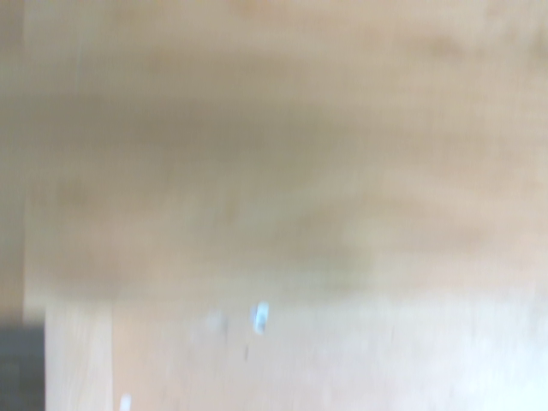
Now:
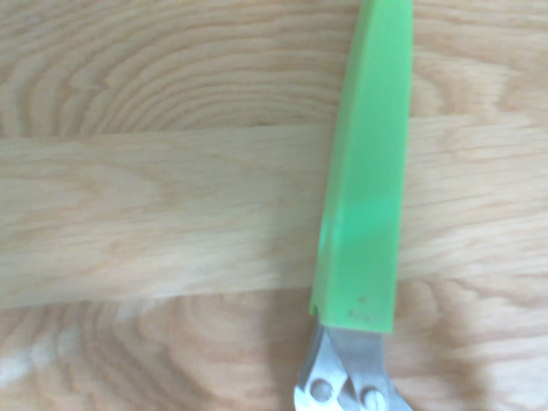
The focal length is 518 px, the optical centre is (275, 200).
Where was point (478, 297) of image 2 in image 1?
out of view
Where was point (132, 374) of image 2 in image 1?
out of view
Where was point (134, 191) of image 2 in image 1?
out of view
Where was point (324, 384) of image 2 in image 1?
out of view
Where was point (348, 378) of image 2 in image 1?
out of view
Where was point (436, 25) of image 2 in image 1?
out of view
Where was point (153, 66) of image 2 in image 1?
out of view
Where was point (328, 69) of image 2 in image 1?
out of view
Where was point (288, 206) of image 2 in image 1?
out of view
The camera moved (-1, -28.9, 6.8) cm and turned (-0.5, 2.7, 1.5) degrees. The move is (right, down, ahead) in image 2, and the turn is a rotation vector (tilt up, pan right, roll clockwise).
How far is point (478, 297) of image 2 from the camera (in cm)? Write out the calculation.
In image 1: out of view, so can't triangulate
Depth ≈ 16.3 cm
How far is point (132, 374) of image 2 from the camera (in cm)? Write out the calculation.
In image 1: out of view, so can't triangulate
Depth ≈ 15.7 cm
